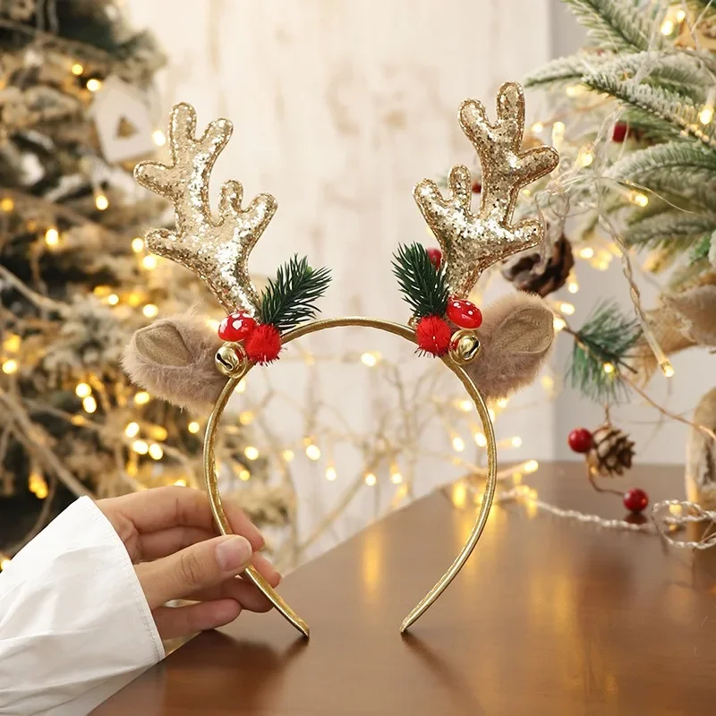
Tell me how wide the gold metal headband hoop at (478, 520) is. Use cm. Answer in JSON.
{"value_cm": 12.9}
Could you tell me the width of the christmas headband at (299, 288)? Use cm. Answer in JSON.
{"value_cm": 18.5}
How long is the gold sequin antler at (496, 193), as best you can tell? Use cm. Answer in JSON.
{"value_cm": 9.7}
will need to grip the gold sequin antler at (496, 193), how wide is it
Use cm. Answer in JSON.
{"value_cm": 5.5}
